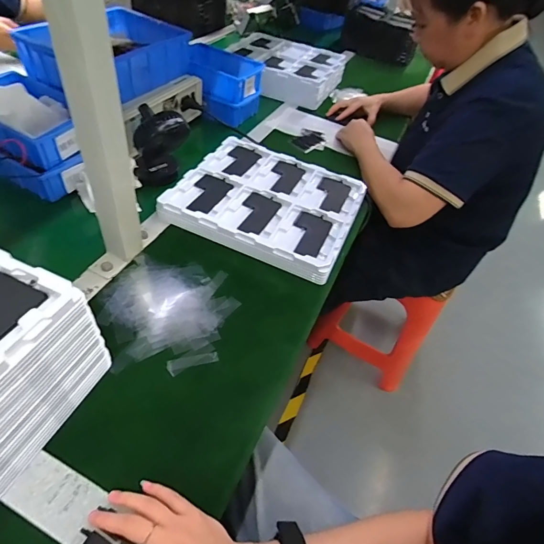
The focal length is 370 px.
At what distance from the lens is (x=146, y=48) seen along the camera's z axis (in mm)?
707

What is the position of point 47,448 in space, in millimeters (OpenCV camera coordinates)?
(-237, 186, 392)

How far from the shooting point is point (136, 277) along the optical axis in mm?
562

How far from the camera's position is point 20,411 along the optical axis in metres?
0.345

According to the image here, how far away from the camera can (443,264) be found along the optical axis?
0.933 metres

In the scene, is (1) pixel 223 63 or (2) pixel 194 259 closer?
(2) pixel 194 259

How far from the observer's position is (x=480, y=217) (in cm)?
79.8

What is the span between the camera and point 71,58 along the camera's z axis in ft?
1.218

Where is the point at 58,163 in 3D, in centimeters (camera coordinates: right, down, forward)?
(-35.3, -17.9, 61.6)

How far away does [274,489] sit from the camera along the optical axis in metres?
0.595

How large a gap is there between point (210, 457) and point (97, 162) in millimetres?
368

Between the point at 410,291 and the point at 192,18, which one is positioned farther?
the point at 192,18

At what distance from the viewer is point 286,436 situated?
113.9 cm

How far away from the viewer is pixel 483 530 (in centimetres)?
27.0

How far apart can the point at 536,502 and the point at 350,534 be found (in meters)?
0.204

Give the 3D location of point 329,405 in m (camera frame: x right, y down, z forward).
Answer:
(0.190, 0.443, 1.237)

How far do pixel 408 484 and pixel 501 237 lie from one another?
80.4 cm

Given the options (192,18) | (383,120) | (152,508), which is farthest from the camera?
(192,18)

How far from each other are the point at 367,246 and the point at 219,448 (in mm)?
646

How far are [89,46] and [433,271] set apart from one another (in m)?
0.860

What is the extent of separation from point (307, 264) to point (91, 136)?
0.340 metres

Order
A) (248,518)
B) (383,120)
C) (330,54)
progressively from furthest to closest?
(330,54), (383,120), (248,518)

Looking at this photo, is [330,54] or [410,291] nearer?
[410,291]
